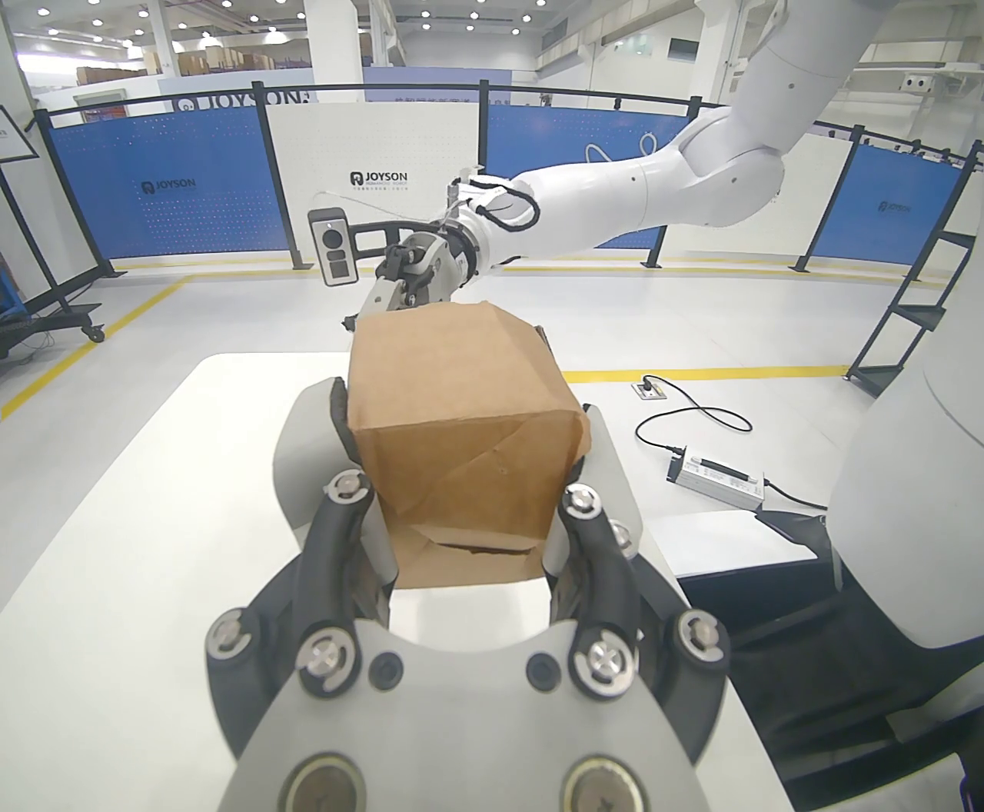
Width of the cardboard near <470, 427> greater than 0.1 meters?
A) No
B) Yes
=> A
